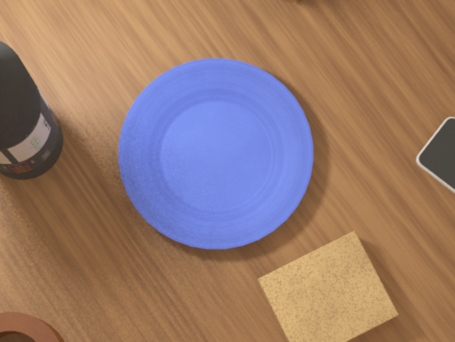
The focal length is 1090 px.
A straight line from the box at [328, 294] to point [312, 241] would be 7 cm long.
Point [20, 219] appears at a camera distance of 119 cm.
Straight-line distance, point [244, 167] to the plate at [215, 153]: 4 cm.
The 3D distance between point [352, 132] and point [185, 118] comes to 19 cm.
The estimated depth of the box at [328, 294] from the camera is 115 cm.
From point [174, 223] to point [20, 219] it is 17 cm.
The distance from the camera to point [312, 241] comes out to 119 cm.
Point [174, 223] appears at a camera distance of 117 cm.
